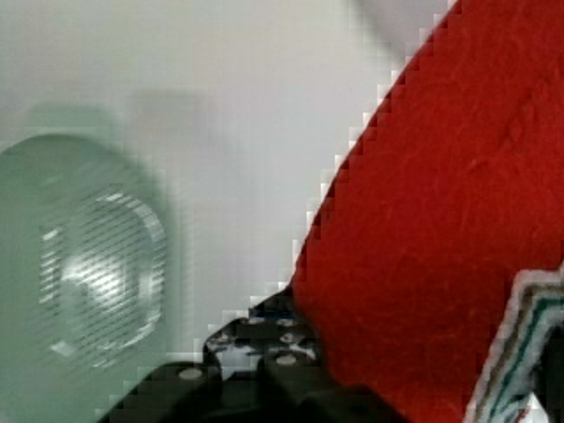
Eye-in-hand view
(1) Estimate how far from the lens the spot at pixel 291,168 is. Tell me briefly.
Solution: Roughly 46 cm from the viewpoint.
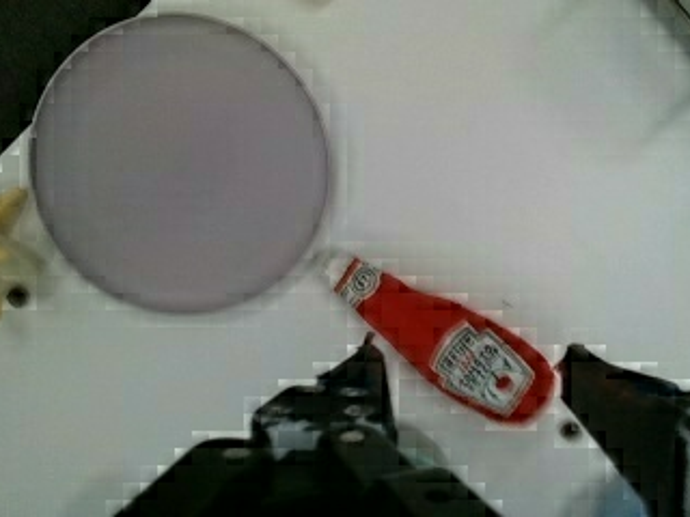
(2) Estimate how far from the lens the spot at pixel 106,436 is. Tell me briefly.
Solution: Roughly 54 cm from the viewpoint.
